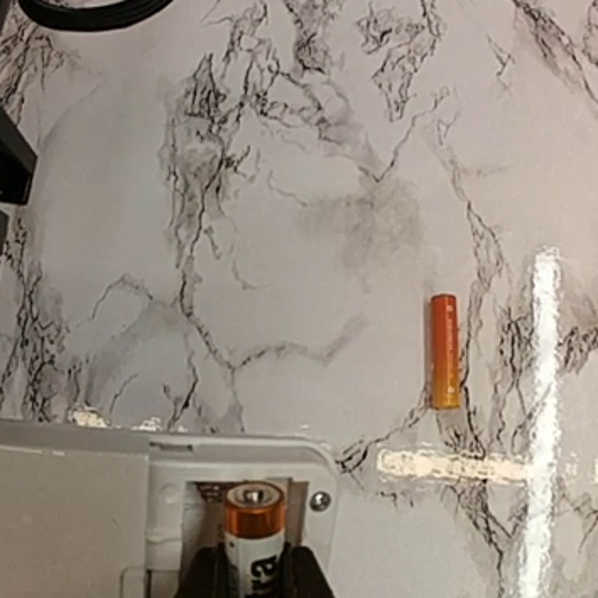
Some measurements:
If the gripper moved right, as seen from its wrist camera, would that carry it toward the orange-red battery at (x=443, y=306)?
[A] no
[B] yes
Answer:
B
Were the two exactly the same model, which would appear bigger in this gripper's view, the gold-tipped battery at (x=255, y=507) or the orange-red battery at (x=443, y=306)?
[A] the gold-tipped battery
[B] the orange-red battery
Answer:
A
Pulling the orange-red battery at (x=443, y=306) to centre it in the picture: is the trailing edge its right or left side?
[A] right
[B] left
Answer:
A
